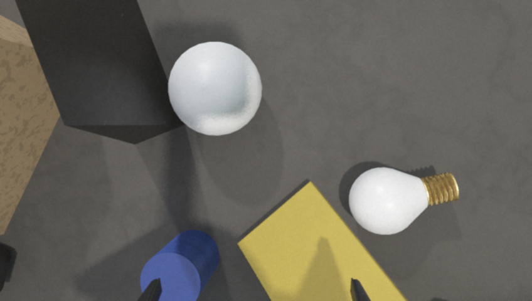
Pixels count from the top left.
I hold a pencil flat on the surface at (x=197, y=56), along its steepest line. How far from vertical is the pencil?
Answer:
53 degrees
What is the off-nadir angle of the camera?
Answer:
7 degrees
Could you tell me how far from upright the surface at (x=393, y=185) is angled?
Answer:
52 degrees
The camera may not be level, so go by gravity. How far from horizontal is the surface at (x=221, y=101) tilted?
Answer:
24 degrees
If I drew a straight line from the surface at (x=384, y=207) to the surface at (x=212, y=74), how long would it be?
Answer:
92 mm
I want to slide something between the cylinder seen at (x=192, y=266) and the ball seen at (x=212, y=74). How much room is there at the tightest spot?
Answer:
53 mm
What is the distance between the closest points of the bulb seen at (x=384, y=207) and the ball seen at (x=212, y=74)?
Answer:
57 mm
